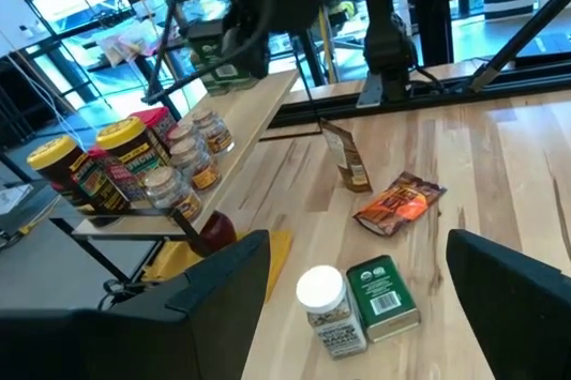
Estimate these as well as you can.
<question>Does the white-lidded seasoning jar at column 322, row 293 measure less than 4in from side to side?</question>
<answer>Yep.</answer>
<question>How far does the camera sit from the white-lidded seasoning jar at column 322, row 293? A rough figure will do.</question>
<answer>31cm.</answer>
